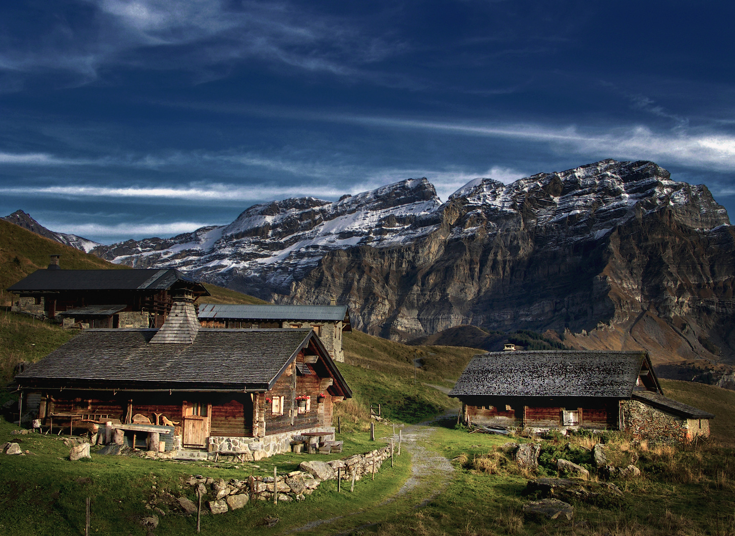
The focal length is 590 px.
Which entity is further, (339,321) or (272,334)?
(339,321)

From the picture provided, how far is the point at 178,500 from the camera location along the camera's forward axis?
16266 millimetres

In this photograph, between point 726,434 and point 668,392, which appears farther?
point 668,392

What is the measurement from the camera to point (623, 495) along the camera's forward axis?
21078mm

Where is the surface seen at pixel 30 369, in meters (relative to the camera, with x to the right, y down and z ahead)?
(-14.84, 4.50, 26.00)

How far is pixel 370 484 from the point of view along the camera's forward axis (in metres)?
21.8

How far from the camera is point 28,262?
72.0m

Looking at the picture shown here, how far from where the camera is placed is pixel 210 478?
1739 cm

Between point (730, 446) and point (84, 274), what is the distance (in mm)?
57717

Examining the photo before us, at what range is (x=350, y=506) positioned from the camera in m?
18.8

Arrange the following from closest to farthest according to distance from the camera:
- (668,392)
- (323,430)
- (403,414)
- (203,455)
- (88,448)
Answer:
(88,448) → (203,455) → (323,430) → (403,414) → (668,392)

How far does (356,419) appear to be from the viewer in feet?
128

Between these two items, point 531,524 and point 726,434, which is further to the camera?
point 726,434

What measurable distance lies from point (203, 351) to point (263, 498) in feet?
33.3

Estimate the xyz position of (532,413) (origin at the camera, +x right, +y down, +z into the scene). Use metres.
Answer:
(13.03, 11.43, 46.44)

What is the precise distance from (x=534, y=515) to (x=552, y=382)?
30.2 meters

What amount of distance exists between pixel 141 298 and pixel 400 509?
43.0 m

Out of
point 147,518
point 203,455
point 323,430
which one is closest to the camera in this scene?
point 147,518

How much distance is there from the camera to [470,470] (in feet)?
85.9

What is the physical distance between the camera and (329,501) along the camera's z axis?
61.8 feet

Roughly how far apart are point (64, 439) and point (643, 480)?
2269 centimetres

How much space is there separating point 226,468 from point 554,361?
35800mm

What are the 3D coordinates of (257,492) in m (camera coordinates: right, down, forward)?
(-3.28, 6.69, 17.61)
